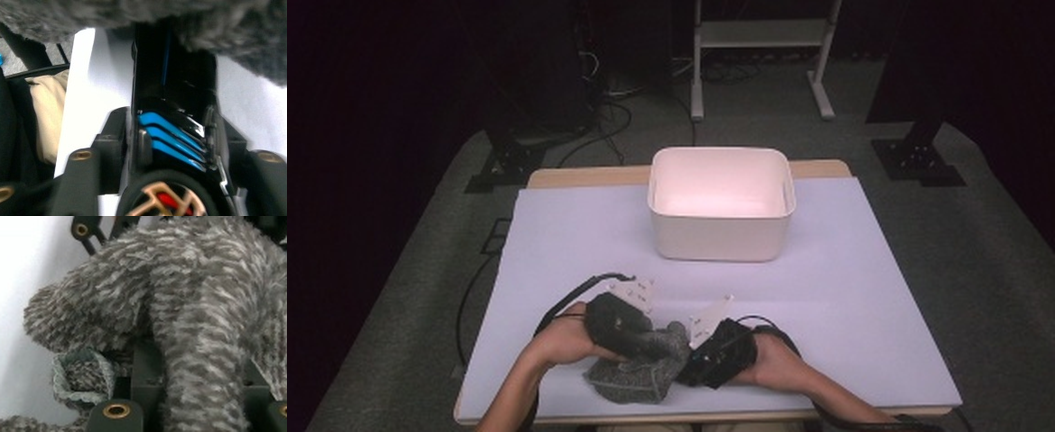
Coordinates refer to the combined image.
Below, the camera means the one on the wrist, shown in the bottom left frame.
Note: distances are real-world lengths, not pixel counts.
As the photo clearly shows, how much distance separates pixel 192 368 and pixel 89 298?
0.034m

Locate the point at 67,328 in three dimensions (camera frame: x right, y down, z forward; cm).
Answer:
(-2.1, 0.1, 9.3)

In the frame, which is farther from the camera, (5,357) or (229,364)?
(5,357)

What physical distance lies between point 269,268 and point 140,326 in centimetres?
3.8

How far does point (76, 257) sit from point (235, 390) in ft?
0.531

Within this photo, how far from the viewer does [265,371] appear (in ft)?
0.306

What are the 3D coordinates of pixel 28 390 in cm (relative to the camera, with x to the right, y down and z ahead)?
(-6.0, 3.5, 17.1)

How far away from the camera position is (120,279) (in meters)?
0.085

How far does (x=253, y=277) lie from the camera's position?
8.0cm

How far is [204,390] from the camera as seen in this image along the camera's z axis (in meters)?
0.070

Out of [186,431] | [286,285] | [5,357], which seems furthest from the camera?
[5,357]

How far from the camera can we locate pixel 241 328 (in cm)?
7.7

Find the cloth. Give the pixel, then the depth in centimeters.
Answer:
[198,308], 7.7 centimeters

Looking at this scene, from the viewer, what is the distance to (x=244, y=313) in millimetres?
78

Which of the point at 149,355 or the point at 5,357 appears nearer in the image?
the point at 149,355

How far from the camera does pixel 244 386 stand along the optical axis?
0.256 ft

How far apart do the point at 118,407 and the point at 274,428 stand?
0.112 feet

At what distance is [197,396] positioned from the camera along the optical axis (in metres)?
0.070
